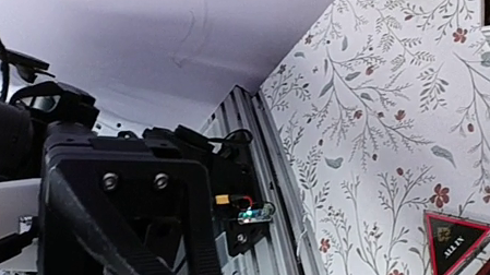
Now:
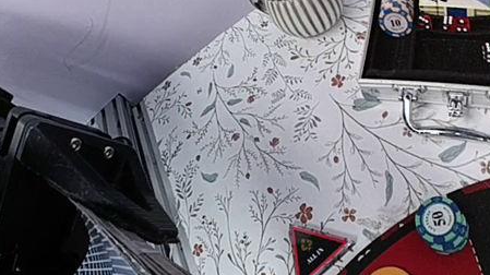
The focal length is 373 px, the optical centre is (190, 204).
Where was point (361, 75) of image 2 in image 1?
[484, 23]
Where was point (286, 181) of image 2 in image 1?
[417, 159]
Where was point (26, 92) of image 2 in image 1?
[140, 91]
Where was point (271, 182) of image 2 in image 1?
[400, 162]
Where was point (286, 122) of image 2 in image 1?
[410, 91]
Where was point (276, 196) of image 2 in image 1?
[407, 178]
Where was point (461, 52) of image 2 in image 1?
out of view
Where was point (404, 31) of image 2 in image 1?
out of view
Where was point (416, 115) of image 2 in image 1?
out of view
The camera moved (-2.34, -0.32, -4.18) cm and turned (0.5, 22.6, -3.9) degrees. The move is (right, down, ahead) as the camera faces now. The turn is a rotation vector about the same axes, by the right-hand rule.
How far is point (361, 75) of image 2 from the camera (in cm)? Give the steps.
Match in image 1: (484, 23)
Lens distortion: too large to triangulate
Depth ≈ 33.3 cm
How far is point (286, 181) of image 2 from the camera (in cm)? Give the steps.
Match in image 1: (417, 159)
Lens distortion: too large to triangulate
Depth ≈ 38.0 cm
